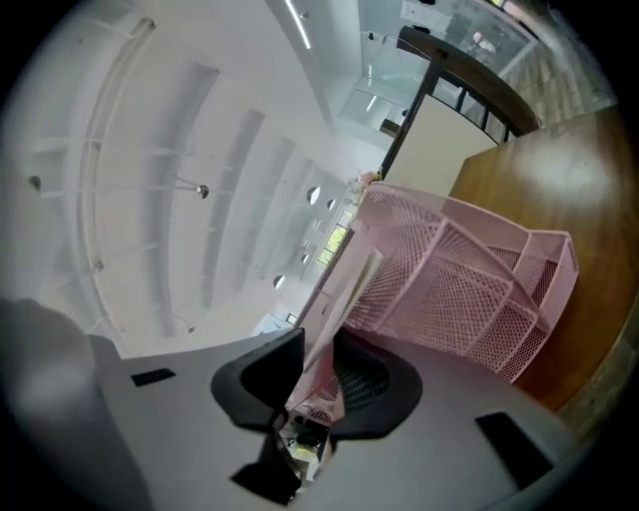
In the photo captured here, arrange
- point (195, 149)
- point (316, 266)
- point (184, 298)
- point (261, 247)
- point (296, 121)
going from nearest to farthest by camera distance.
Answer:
point (195, 149)
point (296, 121)
point (184, 298)
point (261, 247)
point (316, 266)

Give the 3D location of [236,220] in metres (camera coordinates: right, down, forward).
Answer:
(-2.094, -0.864, 3.539)

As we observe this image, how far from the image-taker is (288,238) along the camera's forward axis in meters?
6.08

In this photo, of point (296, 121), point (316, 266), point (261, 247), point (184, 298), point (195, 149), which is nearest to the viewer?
point (195, 149)

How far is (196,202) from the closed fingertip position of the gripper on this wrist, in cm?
333.3

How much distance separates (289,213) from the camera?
5287 millimetres

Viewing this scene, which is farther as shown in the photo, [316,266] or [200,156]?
[316,266]

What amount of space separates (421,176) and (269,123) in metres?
3.67

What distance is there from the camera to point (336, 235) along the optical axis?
22.588 ft

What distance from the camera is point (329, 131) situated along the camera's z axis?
2.26 meters

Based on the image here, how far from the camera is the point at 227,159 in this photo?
239.8 centimetres

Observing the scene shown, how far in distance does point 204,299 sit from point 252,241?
2.34 meters

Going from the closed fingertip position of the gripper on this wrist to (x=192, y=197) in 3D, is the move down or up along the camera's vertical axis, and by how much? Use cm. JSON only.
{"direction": "up", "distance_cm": 108.2}

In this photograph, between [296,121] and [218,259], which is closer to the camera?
[296,121]

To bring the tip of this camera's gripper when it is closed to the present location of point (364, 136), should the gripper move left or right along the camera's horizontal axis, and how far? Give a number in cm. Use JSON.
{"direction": "right", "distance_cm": 89.4}

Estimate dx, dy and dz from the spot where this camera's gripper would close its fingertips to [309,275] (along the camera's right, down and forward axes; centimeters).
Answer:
(-42.9, 102.1, 711.0)

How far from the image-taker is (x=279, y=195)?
4367 millimetres

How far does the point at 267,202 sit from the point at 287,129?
207.4cm

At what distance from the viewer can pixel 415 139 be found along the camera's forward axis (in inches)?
17.94

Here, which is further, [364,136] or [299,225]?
[299,225]

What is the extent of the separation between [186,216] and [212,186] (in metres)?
0.76

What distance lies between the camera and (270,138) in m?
2.93

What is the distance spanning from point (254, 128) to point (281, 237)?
12.401ft

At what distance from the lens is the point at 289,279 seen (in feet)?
22.97

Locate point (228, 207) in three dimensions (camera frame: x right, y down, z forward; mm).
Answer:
(-2090, -1088, 3130)

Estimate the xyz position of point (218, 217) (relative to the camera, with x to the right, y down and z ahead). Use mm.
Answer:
(-2259, -833, 3007)

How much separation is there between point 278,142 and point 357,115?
198.5cm
